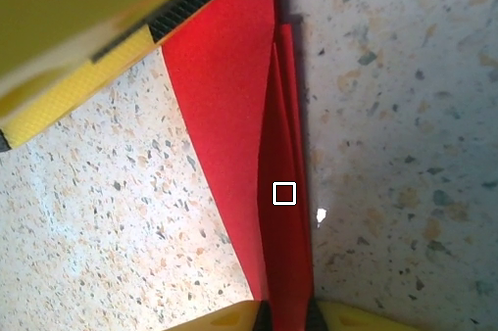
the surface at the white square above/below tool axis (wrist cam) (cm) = up: 3.2
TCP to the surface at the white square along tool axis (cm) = 0.6
